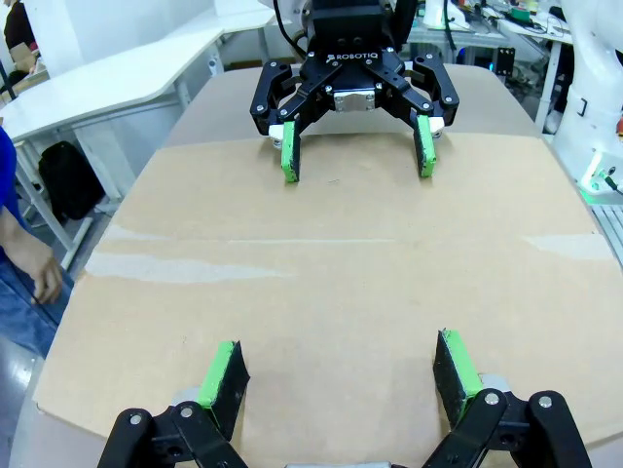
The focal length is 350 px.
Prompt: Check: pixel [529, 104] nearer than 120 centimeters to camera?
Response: no

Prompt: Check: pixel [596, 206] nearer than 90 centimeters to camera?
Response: yes

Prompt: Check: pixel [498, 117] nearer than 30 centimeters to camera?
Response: no

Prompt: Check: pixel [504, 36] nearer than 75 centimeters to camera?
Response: no

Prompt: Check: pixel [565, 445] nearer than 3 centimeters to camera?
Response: no

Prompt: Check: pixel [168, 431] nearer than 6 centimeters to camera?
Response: no

